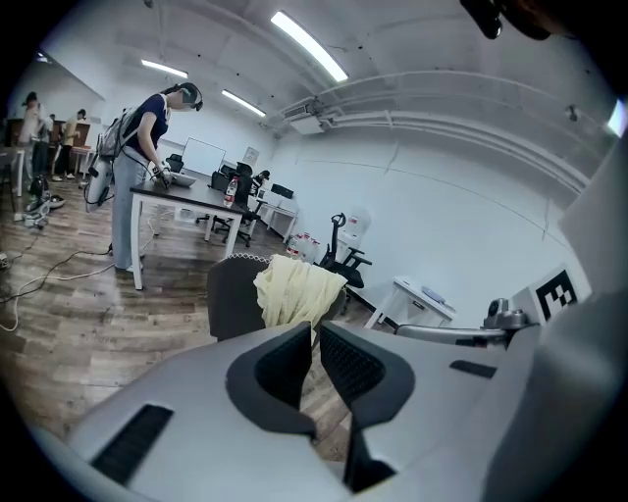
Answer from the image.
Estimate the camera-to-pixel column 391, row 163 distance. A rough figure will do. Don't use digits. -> Seven feet
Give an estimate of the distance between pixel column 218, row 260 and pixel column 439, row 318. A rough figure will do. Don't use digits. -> Nine feet
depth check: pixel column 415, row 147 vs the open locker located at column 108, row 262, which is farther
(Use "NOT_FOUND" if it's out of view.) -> NOT_FOUND
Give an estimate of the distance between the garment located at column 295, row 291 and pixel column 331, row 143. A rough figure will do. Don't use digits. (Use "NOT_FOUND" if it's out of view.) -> Twelve feet
